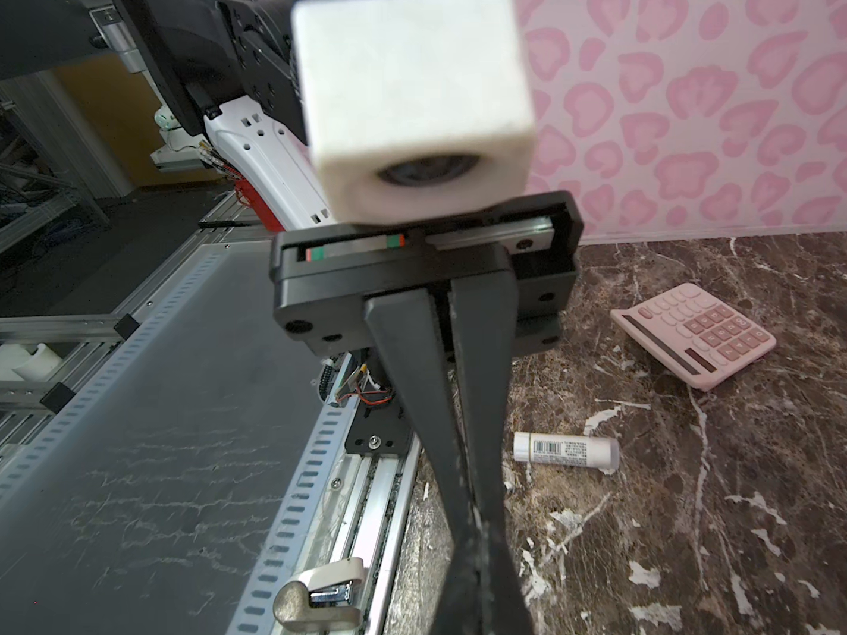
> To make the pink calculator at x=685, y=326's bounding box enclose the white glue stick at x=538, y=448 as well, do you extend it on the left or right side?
left
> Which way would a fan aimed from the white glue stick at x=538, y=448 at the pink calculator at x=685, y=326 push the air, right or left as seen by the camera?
right
